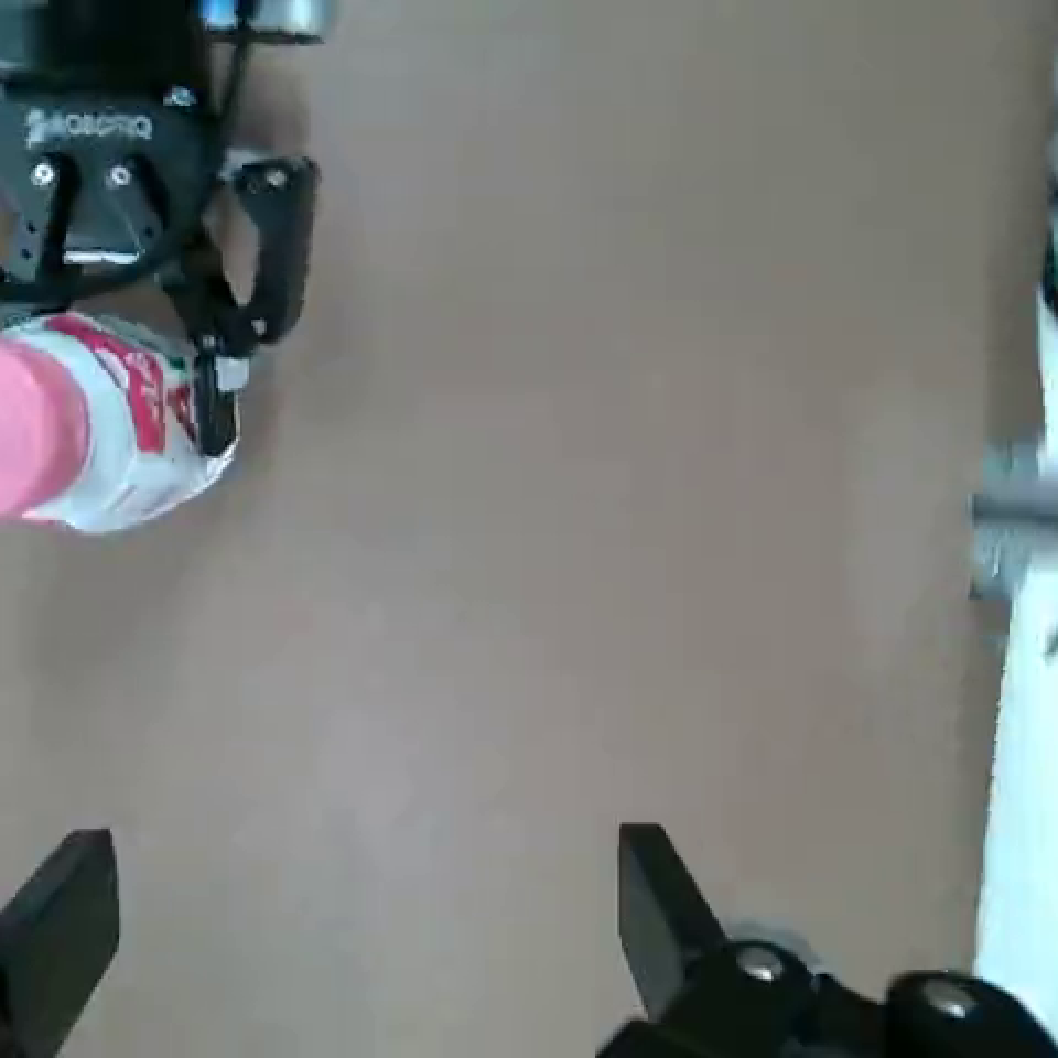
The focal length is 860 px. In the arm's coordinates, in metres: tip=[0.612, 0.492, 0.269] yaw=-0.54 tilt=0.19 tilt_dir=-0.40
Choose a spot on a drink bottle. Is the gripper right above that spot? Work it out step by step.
Drink bottle: pixel (133, 426)
Going straight down, the gripper lands at: (305, 600)
Offset right in the picture: about -0.056 m
Offset up in the picture: about 0.077 m
Picture right, in the arm's axes = (cos(yaw), sin(yaw)) = (cos(-0.54), sin(-0.54)) = (0.858, -0.514)
Picture up, in the arm's axes = (-sin(yaw), cos(yaw)) = (0.514, 0.858)
Move = offset right * picture right + offset up * picture up = -0.056 * (0.858, -0.514) + 0.077 * (0.514, 0.858) = (-0.008, 0.095) m
Goal = tip + move = (0.612, 0.492) + (-0.008, 0.095) = (0.604, 0.587) m
Length of the move = sqrt((-0.008)^2 + 0.095^2) = 0.095 m
Lined up (within 0.02 m)? 0.095 >= 0.02, so no
